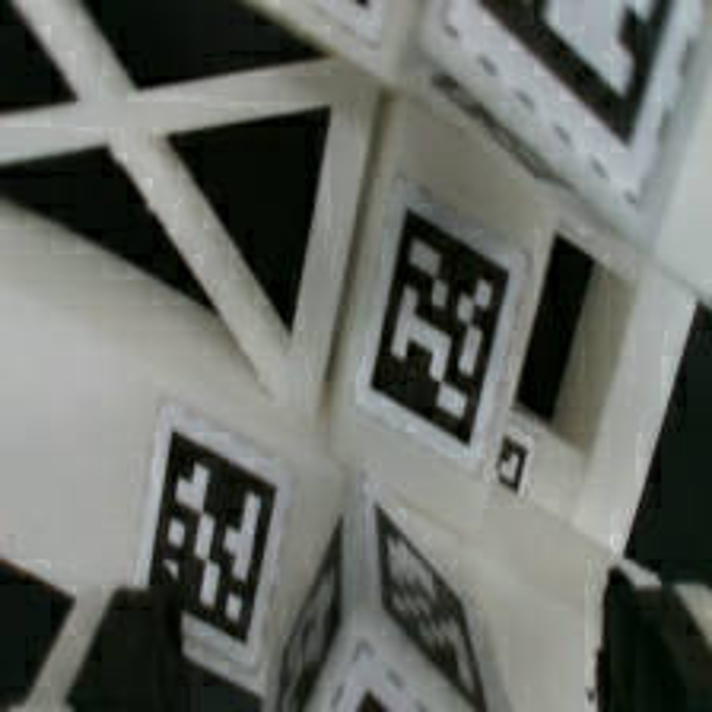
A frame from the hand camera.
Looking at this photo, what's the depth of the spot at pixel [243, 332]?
101 millimetres
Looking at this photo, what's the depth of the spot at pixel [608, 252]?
167 millimetres
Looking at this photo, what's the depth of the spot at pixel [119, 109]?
94 millimetres
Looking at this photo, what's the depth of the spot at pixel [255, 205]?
178 millimetres
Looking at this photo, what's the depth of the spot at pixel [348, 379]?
95 millimetres
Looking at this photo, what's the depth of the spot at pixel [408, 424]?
96 millimetres
